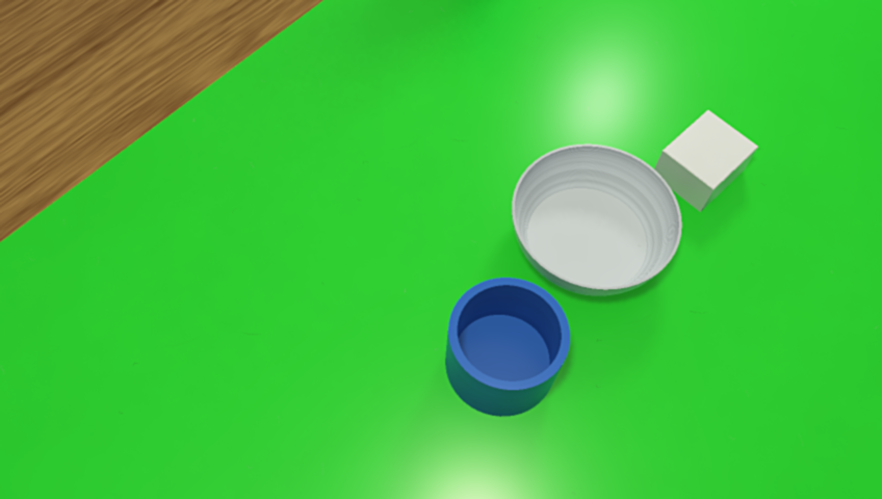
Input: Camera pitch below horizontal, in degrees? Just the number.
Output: 61
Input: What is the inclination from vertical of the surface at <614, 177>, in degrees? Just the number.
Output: 26
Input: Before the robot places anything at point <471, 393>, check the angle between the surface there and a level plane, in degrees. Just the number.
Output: 89
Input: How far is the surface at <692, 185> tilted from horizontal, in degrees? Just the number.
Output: 90
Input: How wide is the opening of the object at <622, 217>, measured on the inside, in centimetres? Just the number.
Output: 10.3
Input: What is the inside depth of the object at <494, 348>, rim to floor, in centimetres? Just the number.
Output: 4.0
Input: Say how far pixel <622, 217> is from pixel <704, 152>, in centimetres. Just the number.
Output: 7.0
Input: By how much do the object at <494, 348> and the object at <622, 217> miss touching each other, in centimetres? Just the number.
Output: 1.8
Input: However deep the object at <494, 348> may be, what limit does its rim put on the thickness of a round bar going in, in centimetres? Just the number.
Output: 5.9
